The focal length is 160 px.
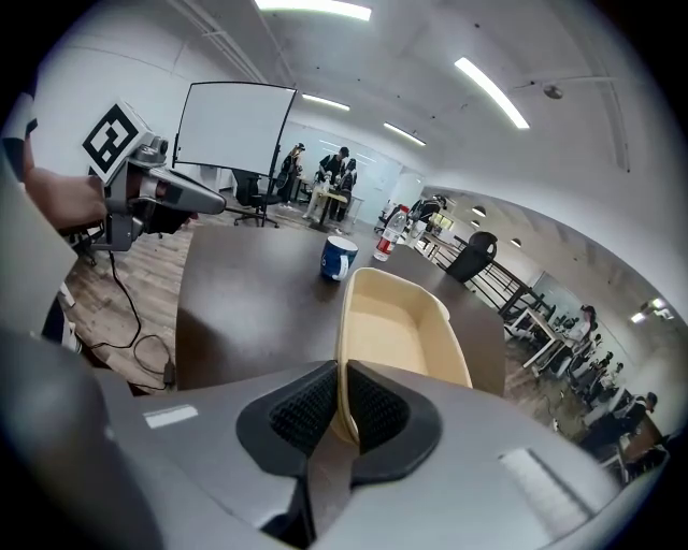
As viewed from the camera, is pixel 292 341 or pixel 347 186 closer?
pixel 292 341

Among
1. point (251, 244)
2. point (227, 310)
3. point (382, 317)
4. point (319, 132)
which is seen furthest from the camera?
point (319, 132)

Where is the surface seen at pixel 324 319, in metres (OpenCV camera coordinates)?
(-0.038, 0.079, 0.288)

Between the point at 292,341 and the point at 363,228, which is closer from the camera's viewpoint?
the point at 292,341

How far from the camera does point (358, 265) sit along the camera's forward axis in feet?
1.758

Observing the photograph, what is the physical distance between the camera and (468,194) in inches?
133.75

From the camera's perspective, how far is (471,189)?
9.913ft

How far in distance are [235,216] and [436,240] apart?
3.764 m

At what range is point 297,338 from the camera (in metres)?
0.234

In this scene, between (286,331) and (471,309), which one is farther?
(471,309)

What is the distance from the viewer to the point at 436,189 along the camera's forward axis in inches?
172.45

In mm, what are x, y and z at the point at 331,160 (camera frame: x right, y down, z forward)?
(-258, -2267, 2756)

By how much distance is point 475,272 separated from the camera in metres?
1.151

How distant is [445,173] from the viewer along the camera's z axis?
12.714 ft

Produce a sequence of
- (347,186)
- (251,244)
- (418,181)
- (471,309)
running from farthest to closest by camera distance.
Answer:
1. (418,181)
2. (347,186)
3. (471,309)
4. (251,244)

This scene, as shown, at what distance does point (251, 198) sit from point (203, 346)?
95.49 inches

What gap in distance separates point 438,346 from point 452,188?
5.152m

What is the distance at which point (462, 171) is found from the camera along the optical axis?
3.246 metres

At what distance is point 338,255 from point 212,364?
29.7cm

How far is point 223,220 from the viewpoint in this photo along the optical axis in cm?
213.7

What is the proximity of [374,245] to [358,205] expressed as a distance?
4.380 metres

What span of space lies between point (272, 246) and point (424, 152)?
5896 mm

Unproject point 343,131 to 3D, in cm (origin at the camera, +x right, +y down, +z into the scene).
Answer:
(-3.9, -409.9, 366.1)
